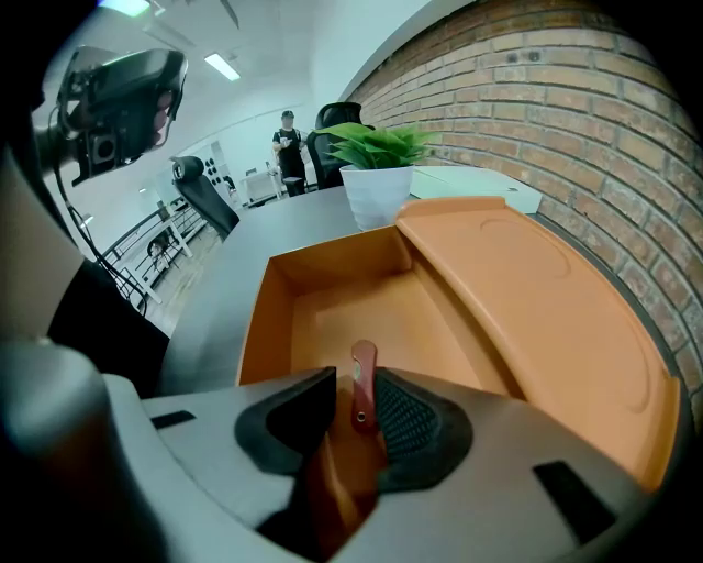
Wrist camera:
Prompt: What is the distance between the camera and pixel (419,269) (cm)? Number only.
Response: 15.9

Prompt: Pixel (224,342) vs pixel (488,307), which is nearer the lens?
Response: pixel (488,307)

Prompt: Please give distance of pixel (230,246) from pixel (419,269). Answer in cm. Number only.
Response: 38.4

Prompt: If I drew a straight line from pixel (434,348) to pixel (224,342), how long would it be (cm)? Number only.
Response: 20.4

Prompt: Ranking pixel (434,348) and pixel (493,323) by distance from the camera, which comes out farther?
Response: pixel (434,348)

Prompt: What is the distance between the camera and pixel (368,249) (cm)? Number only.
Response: 15.2

